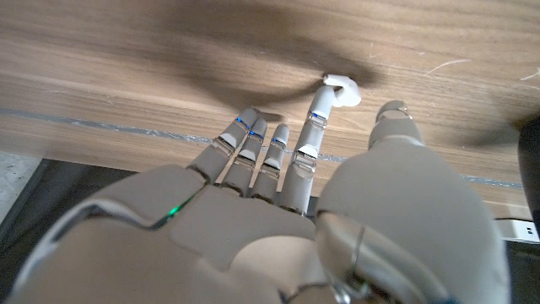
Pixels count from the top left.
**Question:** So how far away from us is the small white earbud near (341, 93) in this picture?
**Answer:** 14.7cm

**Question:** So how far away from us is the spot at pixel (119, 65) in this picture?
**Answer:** 15.8cm

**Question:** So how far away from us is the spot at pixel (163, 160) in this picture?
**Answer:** 35.3cm

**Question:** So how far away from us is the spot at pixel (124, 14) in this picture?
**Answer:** 11.8cm

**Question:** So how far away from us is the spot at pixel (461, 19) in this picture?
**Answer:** 9.9cm

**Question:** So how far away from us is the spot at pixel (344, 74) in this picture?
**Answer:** 14.0cm

